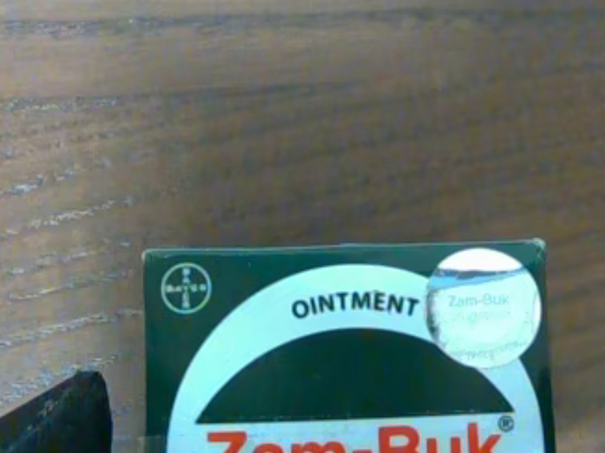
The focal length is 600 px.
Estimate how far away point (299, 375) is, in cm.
8.7
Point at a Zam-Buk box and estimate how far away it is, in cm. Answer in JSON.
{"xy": [351, 431], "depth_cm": 8.6}
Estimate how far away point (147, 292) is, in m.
0.089
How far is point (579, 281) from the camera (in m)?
0.118
